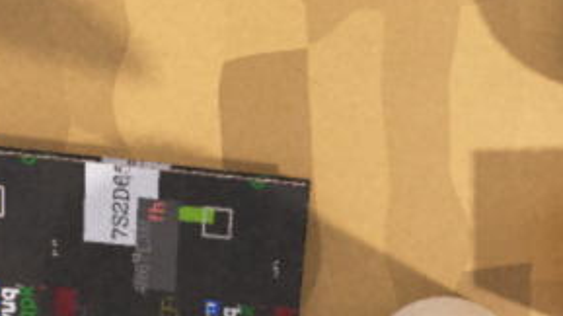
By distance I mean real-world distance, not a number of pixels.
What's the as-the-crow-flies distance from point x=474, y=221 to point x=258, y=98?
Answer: 8.2 cm
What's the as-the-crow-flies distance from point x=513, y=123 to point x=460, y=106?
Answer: 1.9 cm
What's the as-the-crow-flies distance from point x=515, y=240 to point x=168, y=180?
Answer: 11.5 cm
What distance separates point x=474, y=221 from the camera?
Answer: 22.3 cm
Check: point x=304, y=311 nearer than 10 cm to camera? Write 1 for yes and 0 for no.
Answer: 0
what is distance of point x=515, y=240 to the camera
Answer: 22.3 cm
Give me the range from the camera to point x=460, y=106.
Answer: 21.9 cm
